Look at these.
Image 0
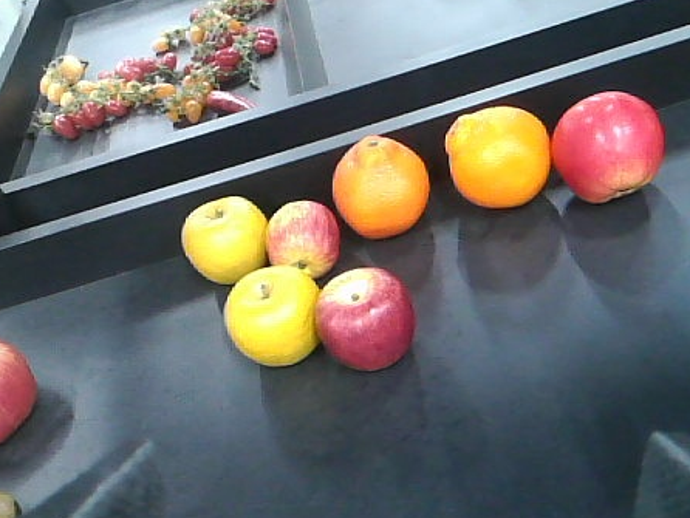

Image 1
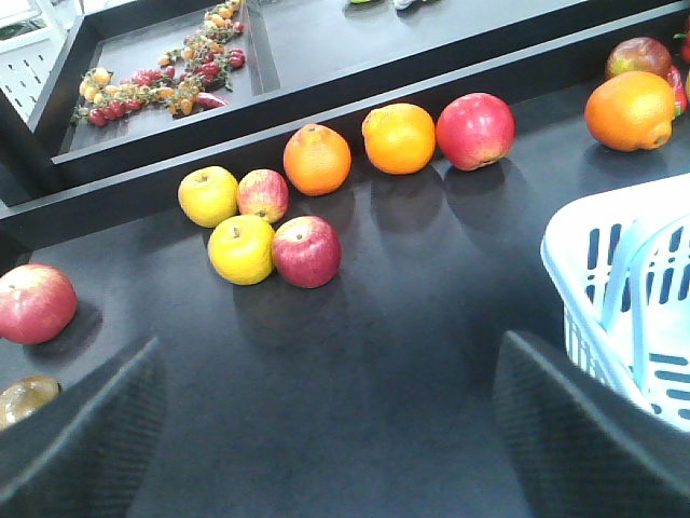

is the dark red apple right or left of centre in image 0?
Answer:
right
